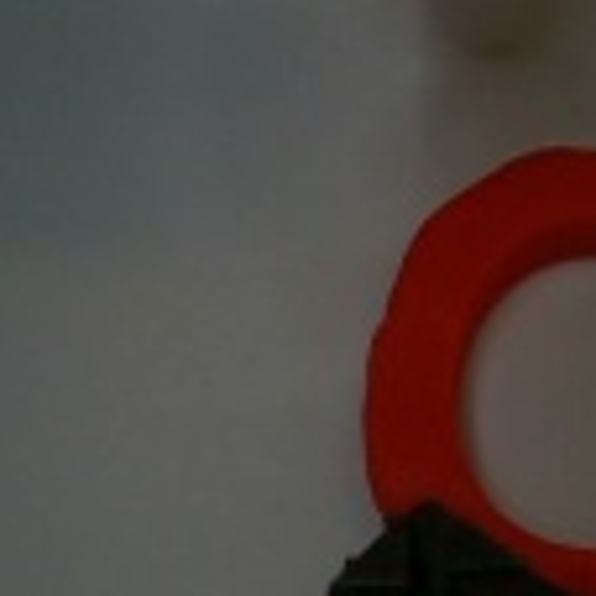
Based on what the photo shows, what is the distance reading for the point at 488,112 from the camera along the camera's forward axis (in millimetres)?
174

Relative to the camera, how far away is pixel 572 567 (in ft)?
0.414

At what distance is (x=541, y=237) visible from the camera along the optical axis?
0.507 ft

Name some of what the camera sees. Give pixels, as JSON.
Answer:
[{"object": "dough ring", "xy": [582, 373]}]

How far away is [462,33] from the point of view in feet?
0.600

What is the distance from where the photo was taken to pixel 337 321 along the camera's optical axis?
0.529 ft

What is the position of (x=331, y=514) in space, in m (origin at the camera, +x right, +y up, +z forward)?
(0.006, -0.029, 0.146)

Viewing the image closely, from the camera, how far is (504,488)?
5.56 inches

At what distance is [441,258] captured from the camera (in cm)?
15.5

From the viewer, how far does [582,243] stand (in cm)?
15.5

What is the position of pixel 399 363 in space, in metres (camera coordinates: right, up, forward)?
(0.019, -0.009, 0.148)
